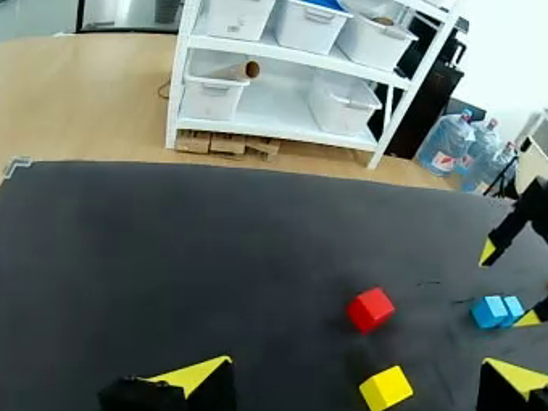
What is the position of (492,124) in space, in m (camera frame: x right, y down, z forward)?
(1.471, -0.607, 1.956)

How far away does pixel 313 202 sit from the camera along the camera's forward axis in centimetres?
43.3

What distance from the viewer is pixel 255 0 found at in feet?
3.897

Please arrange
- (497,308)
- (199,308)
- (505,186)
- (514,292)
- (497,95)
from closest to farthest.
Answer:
(199,308)
(497,308)
(514,292)
(505,186)
(497,95)

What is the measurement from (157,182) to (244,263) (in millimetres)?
150

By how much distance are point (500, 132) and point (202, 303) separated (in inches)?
113.90

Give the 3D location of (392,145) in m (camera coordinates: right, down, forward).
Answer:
(0.724, -0.384, 2.005)

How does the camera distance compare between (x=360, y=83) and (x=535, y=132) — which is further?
(x=535, y=132)

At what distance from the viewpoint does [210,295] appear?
0.307 metres

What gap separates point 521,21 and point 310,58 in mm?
1715

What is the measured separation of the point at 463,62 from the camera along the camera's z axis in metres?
1.959

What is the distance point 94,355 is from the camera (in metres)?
0.239

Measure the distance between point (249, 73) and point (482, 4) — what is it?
1639 millimetres

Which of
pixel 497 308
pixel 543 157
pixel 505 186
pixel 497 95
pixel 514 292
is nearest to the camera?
pixel 497 308

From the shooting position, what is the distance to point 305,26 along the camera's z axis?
1303 millimetres

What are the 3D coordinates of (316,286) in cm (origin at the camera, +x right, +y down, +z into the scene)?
(4.3, 8.3, 34.1)

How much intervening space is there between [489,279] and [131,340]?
1.497 feet

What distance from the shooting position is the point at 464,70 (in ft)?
6.587

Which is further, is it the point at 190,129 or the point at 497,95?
the point at 497,95

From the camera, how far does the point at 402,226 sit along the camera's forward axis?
443mm

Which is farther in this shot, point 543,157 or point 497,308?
point 543,157

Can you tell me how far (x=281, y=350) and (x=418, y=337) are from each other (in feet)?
0.497

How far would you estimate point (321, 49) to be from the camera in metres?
1.395
